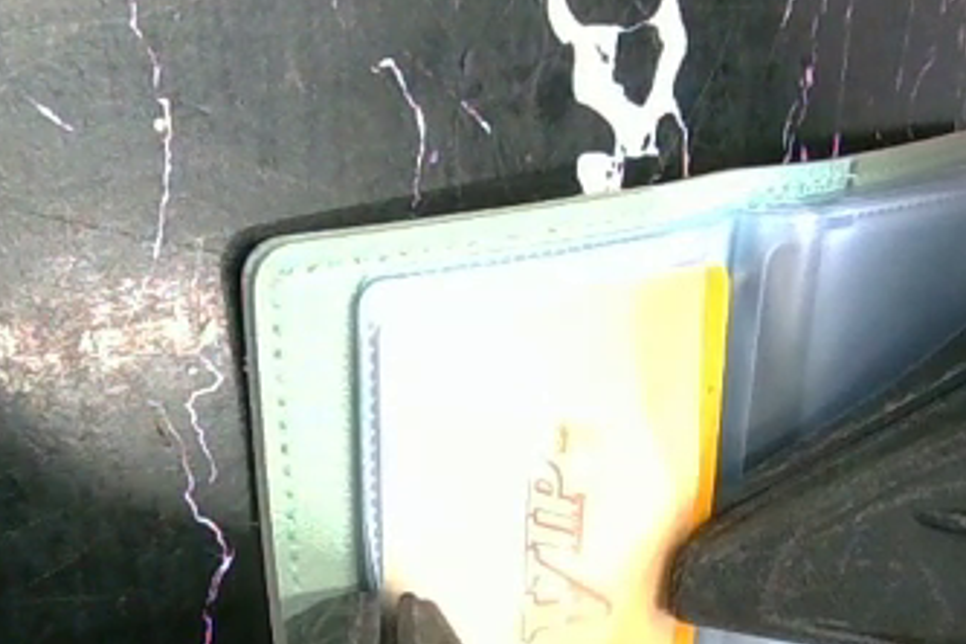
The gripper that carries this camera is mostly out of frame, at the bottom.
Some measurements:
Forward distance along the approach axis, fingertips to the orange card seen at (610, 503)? 20 millimeters
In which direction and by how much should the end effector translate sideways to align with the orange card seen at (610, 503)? right: 32 millimeters
